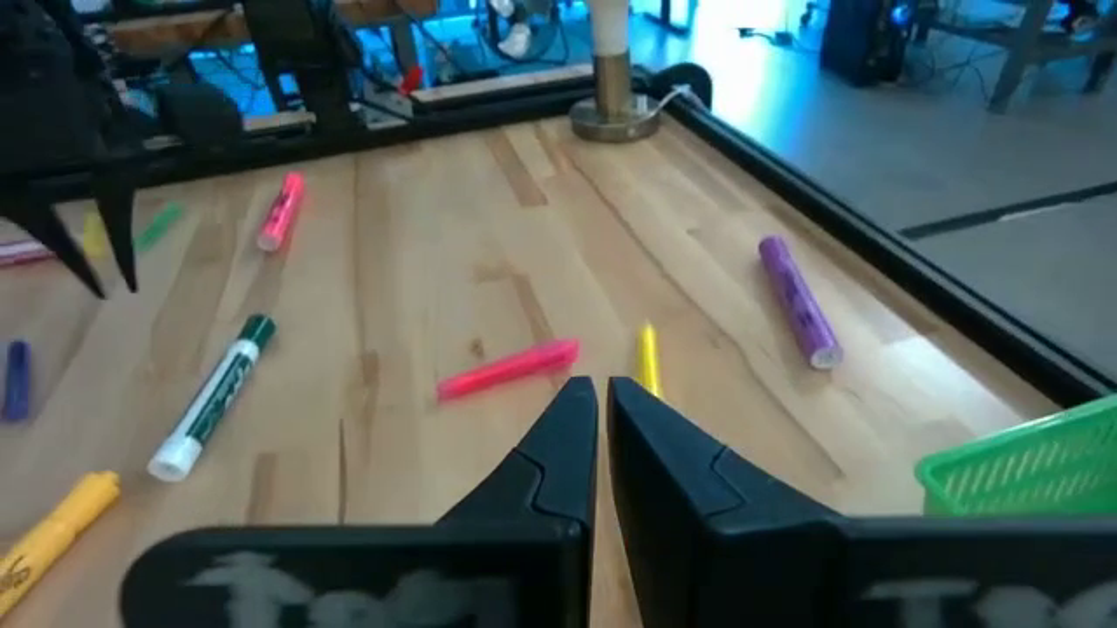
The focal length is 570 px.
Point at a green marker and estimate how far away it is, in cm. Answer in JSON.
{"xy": [180, 450], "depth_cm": 28.4}
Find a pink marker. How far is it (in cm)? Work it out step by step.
Pixel: (552, 356)
Edges: (437, 387), (579, 349)
Apparent size = √((579 − 437)² + (387 − 349)²) = 147 px
True size ≈ 8.4 cm
Distance = focal length × true size ÷ apparent size = 570 × 8.4 ÷ 147 = 32.6 cm
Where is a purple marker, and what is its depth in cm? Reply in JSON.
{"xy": [812, 330], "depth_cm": 32.2}
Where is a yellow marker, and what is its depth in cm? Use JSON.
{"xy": [95, 494], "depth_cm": 26.9}
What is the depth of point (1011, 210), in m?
2.00
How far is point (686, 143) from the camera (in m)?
0.58
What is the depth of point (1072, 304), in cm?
159.3
